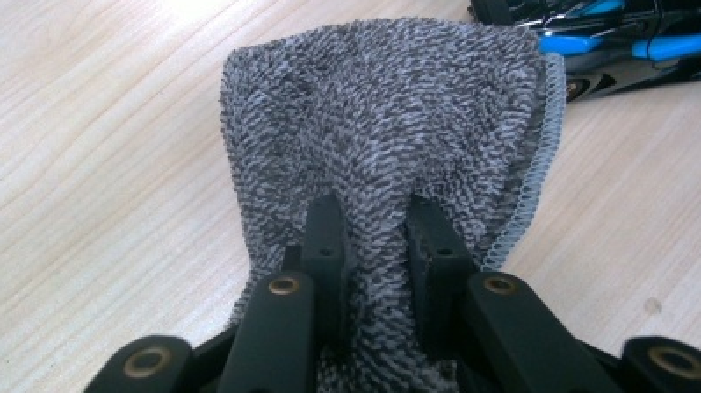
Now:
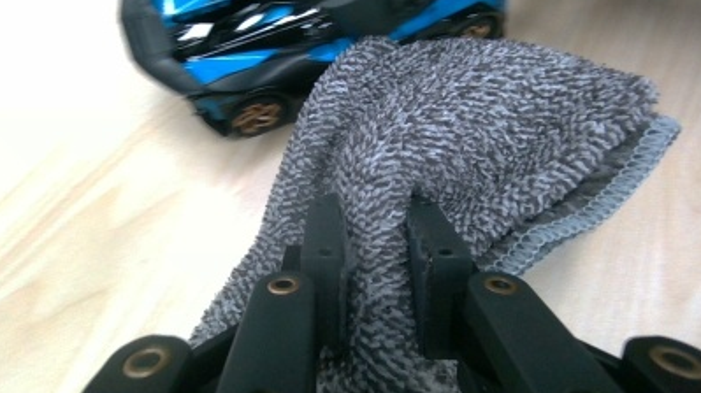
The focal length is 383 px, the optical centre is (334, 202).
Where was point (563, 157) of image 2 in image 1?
moved
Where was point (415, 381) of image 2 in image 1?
moved
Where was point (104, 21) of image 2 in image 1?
out of view
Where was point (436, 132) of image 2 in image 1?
moved
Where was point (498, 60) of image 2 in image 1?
moved
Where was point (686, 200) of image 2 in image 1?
out of view
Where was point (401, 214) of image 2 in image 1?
moved
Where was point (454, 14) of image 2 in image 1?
moved
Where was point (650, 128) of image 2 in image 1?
moved
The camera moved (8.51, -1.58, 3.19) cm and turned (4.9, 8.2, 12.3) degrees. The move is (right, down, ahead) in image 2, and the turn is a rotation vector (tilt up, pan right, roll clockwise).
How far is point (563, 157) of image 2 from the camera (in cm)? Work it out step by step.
Same point in image 1: it moved, so can't triangulate
Depth by eye ≈ 8.9 cm
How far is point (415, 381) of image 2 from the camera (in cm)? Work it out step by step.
Same point in image 1: it moved, so can't triangulate
Depth by eye ≈ 7.6 cm
